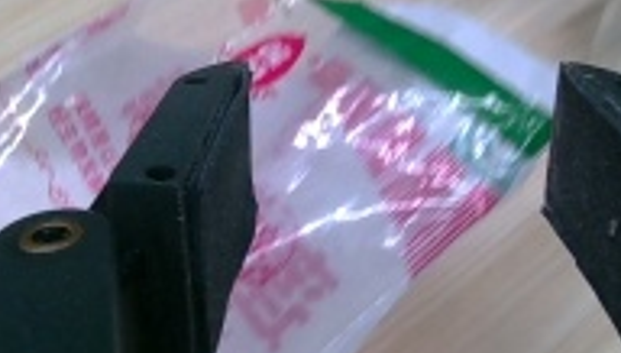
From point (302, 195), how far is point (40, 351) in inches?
4.08

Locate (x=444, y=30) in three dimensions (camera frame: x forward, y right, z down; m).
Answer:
(0.179, 0.035, -0.038)

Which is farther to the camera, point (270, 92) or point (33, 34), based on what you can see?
point (33, 34)

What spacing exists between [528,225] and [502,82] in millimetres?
63

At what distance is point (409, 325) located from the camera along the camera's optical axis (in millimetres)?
196

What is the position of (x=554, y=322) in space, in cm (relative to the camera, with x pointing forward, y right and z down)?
(19.3, 6.8, 4.0)

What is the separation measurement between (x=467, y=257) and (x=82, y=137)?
111 millimetres

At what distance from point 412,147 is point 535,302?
0.224 feet

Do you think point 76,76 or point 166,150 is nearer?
point 166,150

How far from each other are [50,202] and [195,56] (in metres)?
0.052

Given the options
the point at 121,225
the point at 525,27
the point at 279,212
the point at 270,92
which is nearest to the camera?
the point at 121,225

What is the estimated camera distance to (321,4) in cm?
19.9

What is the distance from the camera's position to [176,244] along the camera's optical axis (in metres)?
0.077

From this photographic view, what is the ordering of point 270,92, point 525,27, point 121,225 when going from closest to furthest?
point 121,225, point 270,92, point 525,27

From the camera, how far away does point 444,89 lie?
0.166 meters

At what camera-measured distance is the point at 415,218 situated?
0.154 m

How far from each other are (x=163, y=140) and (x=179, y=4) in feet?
0.356

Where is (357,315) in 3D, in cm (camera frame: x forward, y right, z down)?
(15.7, 1.1, 3.0)

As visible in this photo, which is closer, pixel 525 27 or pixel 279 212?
pixel 279 212

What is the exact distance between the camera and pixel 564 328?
0.192 m

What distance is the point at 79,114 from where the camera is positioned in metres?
0.173

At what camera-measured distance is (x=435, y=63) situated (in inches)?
6.76

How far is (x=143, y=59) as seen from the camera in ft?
0.595
